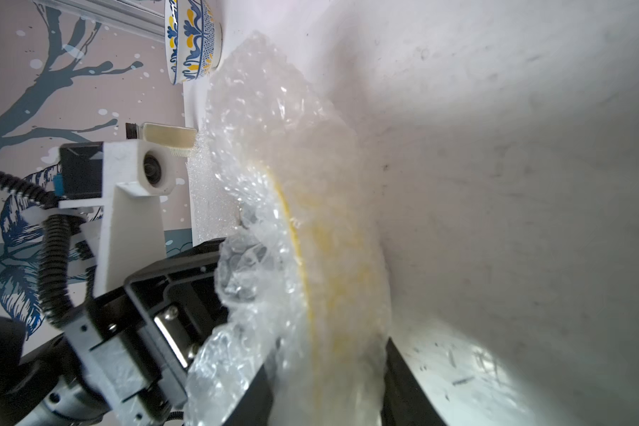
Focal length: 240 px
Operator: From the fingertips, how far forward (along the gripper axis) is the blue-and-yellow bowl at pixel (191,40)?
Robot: 27 centimetres.
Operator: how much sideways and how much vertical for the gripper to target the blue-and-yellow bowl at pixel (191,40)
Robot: Left by 17 centimetres, up by 13 centimetres.
